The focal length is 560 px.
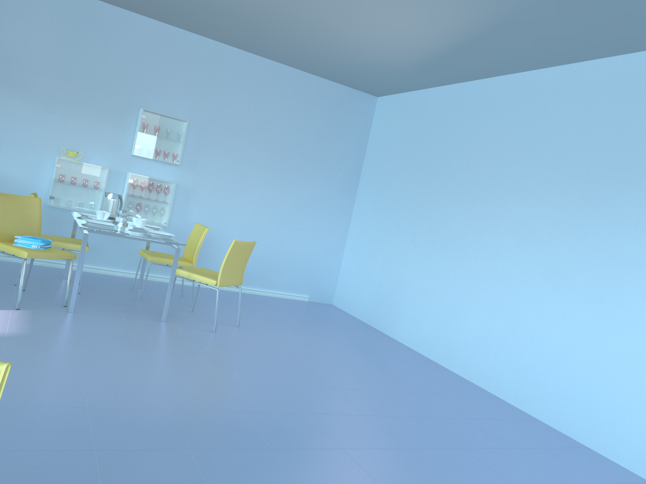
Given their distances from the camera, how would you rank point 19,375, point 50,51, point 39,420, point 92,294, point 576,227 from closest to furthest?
point 39,420
point 19,375
point 576,227
point 92,294
point 50,51

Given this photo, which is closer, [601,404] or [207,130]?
[601,404]

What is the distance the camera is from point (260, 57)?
5862 mm

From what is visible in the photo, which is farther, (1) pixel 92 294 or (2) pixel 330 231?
(2) pixel 330 231

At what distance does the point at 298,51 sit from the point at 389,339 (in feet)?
9.47

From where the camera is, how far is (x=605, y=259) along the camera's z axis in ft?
11.2

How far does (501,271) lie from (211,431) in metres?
2.64

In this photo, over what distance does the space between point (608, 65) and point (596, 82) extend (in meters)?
0.13

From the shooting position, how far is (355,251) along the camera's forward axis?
638 centimetres

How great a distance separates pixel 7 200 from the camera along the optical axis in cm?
385

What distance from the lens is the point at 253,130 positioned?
5937mm

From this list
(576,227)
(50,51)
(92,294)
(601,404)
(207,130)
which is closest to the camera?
(601,404)

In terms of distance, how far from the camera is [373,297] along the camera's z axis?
5830mm

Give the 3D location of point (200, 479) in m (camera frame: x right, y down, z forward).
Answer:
(-0.44, 0.84, 1.99)

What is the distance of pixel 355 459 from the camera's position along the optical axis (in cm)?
244

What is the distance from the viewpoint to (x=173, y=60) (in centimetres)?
548

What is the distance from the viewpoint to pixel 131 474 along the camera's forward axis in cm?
192

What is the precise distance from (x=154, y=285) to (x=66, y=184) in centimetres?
122

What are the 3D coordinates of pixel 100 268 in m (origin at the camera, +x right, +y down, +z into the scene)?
(-2.16, 0.26, 5.43)

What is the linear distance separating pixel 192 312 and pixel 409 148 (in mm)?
2721

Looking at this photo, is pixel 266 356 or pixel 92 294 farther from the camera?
pixel 92 294

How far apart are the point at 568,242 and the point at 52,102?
448 cm

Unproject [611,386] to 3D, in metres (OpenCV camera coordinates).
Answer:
(1.67, 0.84, 3.25)
